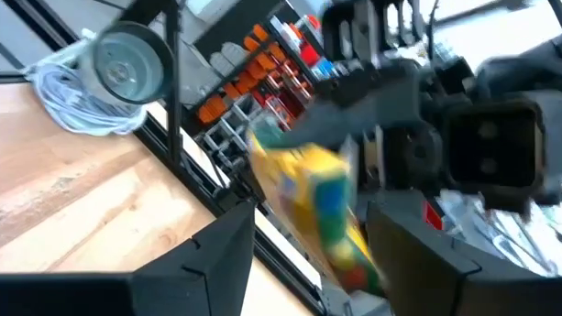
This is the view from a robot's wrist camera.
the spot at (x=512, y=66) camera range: 187 millimetres
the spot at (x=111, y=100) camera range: 441 millimetres
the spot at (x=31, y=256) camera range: 291 millimetres
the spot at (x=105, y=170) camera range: 445 millimetres
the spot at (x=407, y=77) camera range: 143 millimetres
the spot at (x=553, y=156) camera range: 137 millimetres
